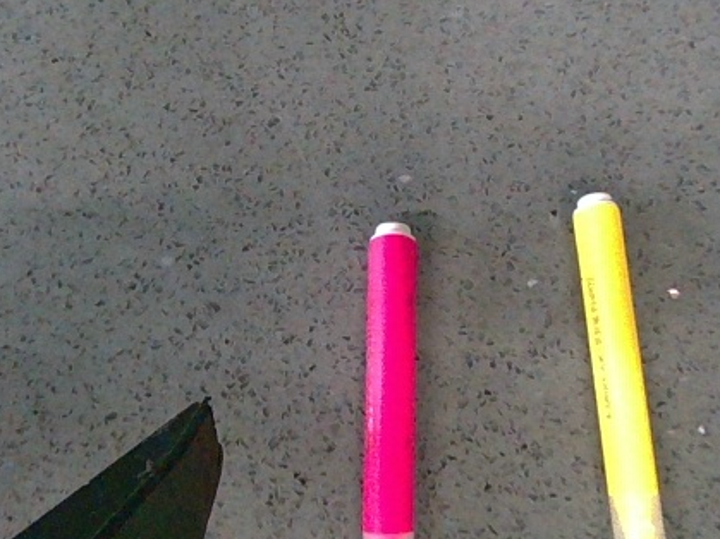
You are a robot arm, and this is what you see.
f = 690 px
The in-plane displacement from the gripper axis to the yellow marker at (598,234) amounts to 5 centimeters to the right and 3 centimeters down.
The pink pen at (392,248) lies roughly 12 centimeters from the fingertips.
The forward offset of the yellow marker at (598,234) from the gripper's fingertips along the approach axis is 12 centimeters.
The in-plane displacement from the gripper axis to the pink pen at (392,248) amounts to 2 centimeters to the left and 3 centimeters down.
